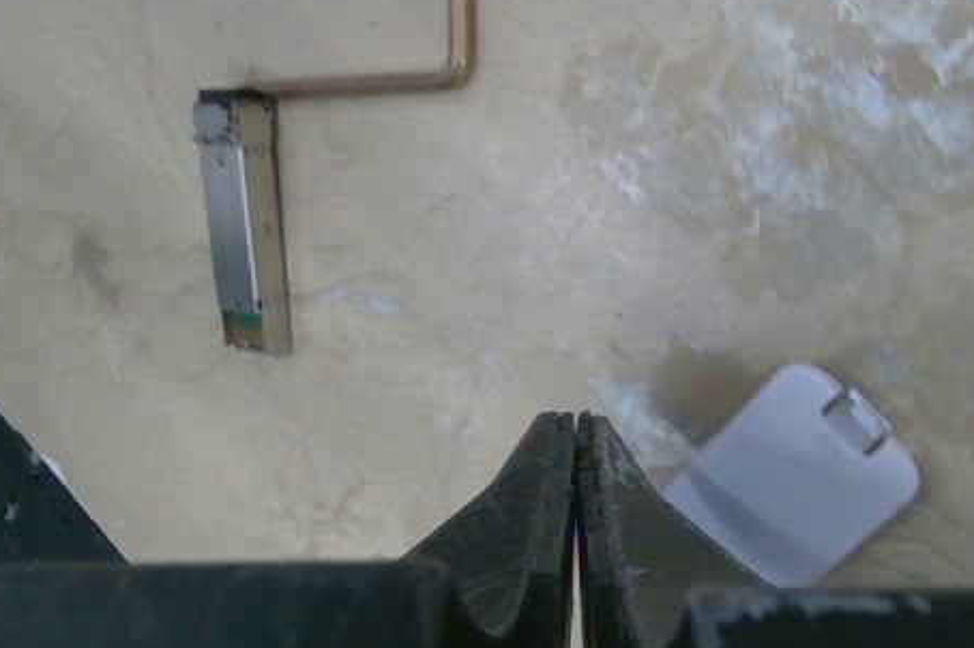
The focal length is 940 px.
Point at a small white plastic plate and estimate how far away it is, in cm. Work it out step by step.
Position in the image: (801, 477)
Endpoints: (734, 419), (863, 542)
Apparent size = sqrt((863 - 734)^2 + (542 - 419)^2) = 178 px
Physical size: about 2.8 cm
Depth = focal length * physical size / apparent size = 940 * 2.8 / 178 = 14.8 cm
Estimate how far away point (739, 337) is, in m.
0.156
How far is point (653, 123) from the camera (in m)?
0.157
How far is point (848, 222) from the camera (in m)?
0.144
